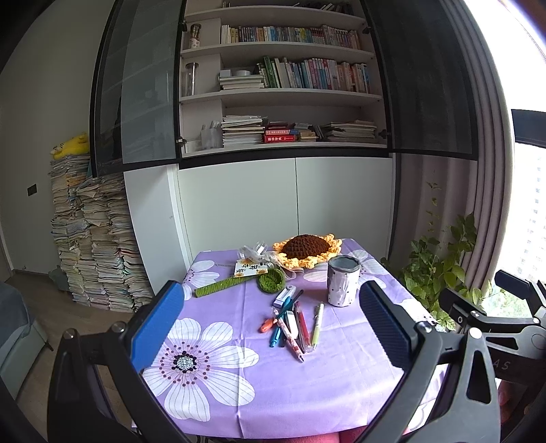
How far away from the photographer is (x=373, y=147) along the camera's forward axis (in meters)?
0.92

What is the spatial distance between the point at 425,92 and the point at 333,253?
31.73 inches

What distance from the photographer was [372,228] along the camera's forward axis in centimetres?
102.4

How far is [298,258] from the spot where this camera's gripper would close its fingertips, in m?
0.44

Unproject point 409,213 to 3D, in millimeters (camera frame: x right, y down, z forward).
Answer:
(715, -46, 942)

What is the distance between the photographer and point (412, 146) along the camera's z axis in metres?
0.77

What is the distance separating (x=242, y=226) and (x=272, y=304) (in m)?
0.53

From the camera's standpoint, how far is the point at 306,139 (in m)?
0.92

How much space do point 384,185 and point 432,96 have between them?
529 mm

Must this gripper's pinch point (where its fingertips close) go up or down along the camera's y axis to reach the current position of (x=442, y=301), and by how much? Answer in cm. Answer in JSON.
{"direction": "down", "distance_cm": 2.9}

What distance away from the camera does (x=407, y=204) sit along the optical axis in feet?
3.12

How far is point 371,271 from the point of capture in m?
0.55

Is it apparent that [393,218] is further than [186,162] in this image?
Yes

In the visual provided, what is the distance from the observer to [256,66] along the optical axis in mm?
877

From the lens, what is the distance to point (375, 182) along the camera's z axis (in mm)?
950

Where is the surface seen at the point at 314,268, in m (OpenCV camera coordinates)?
(0.119, 0.135, 0.594)

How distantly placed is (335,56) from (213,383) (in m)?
1.37

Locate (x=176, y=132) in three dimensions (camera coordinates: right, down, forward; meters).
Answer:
(-0.425, -0.395, 0.785)

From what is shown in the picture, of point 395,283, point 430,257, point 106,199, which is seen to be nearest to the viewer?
point 395,283

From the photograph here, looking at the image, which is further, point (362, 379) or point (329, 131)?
point (329, 131)

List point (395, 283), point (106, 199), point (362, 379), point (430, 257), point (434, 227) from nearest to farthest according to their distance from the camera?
point (362, 379) < point (395, 283) < point (430, 257) < point (434, 227) < point (106, 199)

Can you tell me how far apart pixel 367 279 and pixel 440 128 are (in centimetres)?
67.4

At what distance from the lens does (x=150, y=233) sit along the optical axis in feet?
2.75

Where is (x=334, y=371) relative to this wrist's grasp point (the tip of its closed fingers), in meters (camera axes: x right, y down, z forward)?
(0.099, 0.209, 0.139)

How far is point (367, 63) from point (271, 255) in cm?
117.6

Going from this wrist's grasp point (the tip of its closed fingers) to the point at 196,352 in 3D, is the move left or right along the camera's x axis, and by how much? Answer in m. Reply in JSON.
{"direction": "left", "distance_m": 0.145}

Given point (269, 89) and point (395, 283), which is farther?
point (269, 89)
